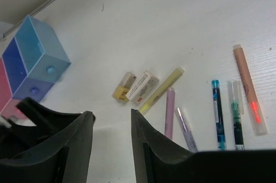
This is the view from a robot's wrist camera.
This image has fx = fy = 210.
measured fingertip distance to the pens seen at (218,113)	19.3 cm
